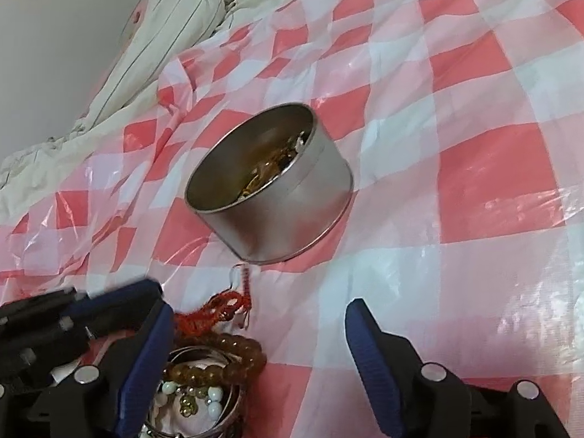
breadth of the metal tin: 8.7 cm
